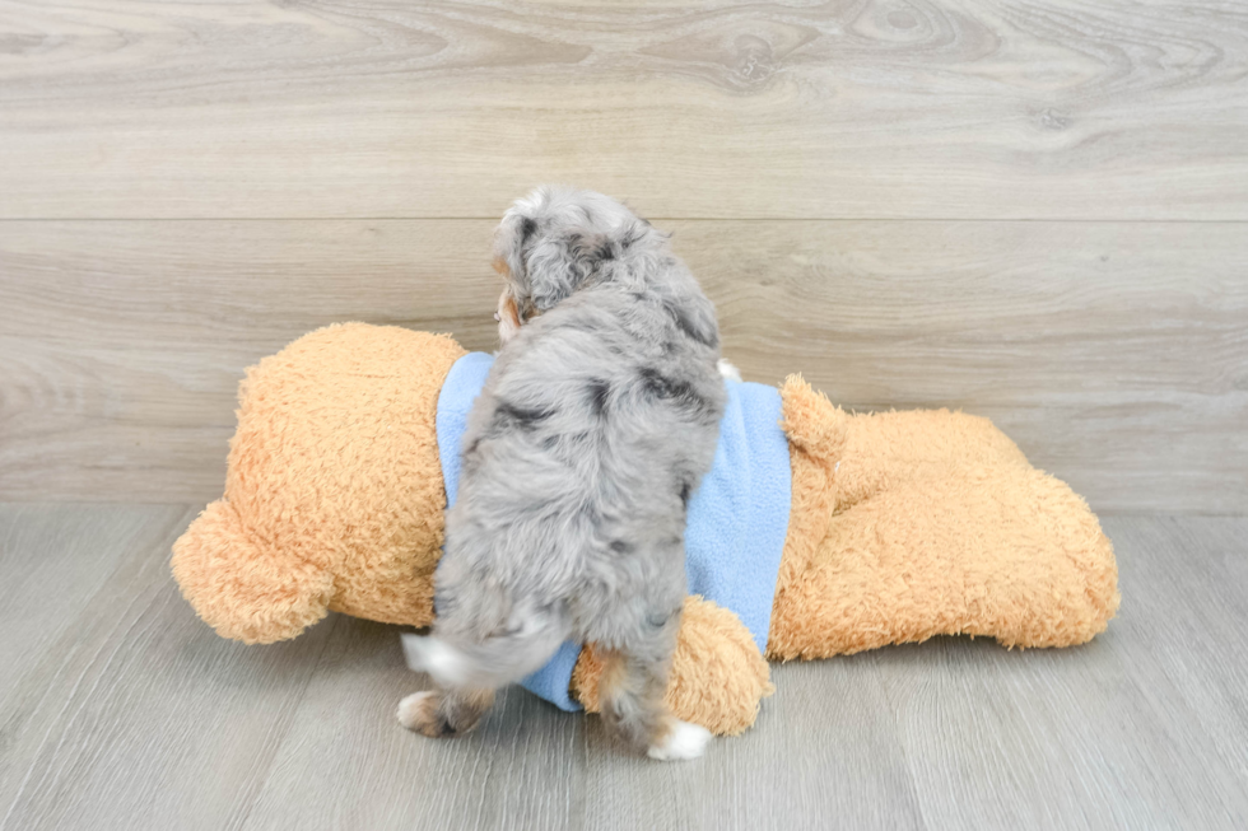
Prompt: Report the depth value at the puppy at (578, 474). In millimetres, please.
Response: ~601 mm

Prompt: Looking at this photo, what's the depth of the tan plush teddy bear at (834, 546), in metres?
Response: ~0.777 m

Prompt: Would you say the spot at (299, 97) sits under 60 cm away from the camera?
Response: no

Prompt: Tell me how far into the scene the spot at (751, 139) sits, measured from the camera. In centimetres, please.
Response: ~80.0 cm

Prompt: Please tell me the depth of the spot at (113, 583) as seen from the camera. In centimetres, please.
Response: ~83.1 cm

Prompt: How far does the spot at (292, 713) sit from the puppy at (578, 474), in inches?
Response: ~10.5 in

